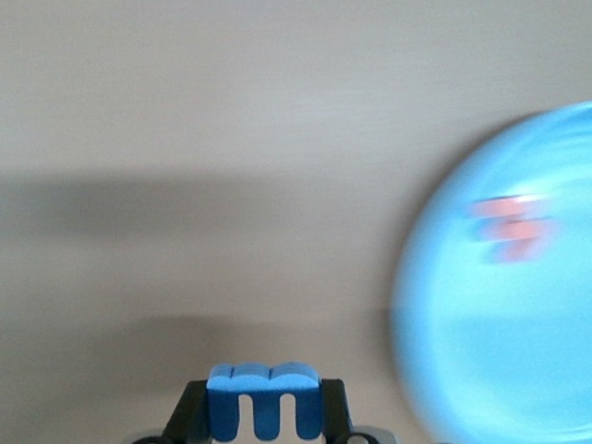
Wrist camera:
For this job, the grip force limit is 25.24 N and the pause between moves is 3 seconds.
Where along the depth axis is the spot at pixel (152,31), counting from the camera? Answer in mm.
Roughly 215 millimetres.
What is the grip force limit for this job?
The grip force limit is 25.24 N.
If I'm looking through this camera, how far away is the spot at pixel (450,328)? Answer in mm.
Roughly 237 millimetres.
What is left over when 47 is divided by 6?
The remainder is 5.
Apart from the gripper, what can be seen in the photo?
There is a blurry, round blue plate-like item with a reddish marking, on a plain greyish surface.
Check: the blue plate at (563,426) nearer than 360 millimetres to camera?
Yep.
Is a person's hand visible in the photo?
No, there isn't one.
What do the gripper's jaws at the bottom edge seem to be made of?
They seem to be made of plastic or rubber.
